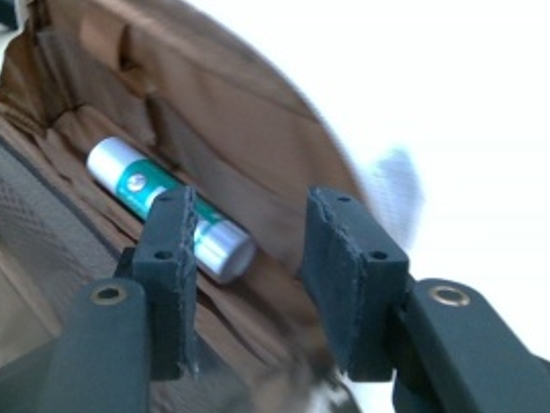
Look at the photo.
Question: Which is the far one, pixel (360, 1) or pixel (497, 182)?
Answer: pixel (360, 1)

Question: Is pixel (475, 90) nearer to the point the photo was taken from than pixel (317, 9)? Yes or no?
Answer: yes

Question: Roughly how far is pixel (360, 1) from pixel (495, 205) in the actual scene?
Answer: They're about 18.8 cm apart.

